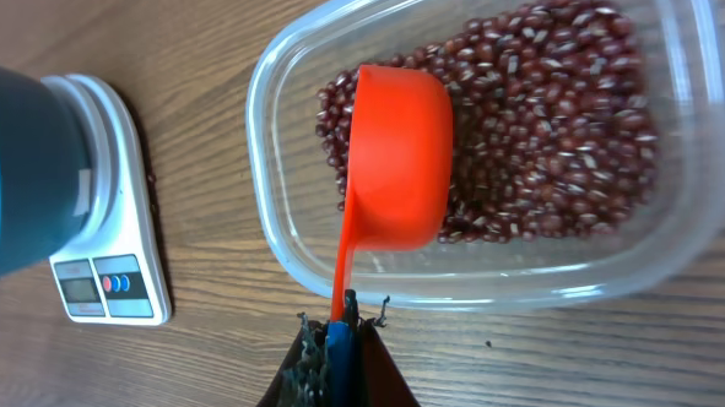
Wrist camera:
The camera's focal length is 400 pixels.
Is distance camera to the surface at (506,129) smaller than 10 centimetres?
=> no
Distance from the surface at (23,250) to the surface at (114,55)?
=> 17.8 centimetres
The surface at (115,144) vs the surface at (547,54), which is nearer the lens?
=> the surface at (547,54)
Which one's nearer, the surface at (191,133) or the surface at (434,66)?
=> the surface at (434,66)
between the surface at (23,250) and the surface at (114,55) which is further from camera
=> the surface at (114,55)
